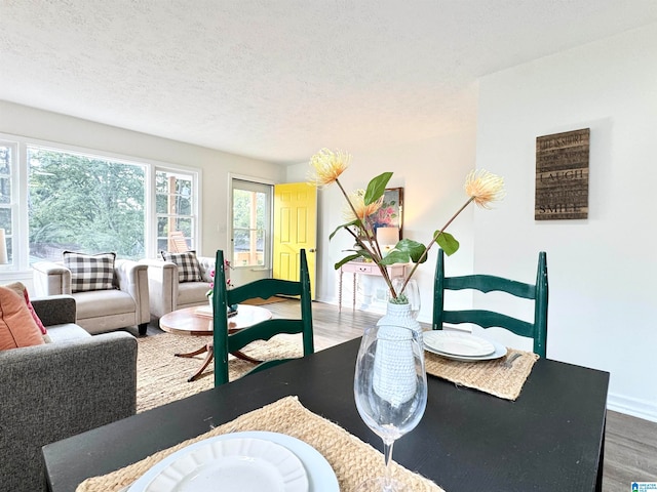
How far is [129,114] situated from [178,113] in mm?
530

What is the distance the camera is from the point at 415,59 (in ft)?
7.82

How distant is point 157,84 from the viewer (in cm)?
281

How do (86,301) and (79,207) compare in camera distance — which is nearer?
(86,301)

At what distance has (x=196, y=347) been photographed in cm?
302

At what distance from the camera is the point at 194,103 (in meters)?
3.20

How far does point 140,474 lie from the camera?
488 millimetres

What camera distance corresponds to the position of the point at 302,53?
233 centimetres

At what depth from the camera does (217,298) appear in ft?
3.17

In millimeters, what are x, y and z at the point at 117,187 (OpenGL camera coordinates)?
(-2602, 728, -4121)

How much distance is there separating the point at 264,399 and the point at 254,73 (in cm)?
257

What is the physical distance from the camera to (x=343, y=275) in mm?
5031

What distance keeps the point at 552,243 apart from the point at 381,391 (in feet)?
7.75

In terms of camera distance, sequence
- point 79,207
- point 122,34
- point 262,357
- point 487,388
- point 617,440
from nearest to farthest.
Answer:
point 487,388 < point 617,440 < point 122,34 < point 262,357 < point 79,207

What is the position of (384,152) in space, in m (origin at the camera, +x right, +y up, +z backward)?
(0.79, 1.32, -4.70)

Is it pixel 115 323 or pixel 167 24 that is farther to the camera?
pixel 115 323

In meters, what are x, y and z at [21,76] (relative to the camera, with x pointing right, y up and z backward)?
(-2.47, 1.36, -2.68)

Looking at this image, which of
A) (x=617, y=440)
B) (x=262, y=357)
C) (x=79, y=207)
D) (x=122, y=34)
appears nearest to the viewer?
(x=617, y=440)

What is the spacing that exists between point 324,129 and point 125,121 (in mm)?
2248

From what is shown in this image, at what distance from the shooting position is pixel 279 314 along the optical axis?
4.45 meters

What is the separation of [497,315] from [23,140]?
14.6 ft

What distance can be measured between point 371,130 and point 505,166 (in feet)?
6.03

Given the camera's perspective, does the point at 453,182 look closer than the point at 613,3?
No
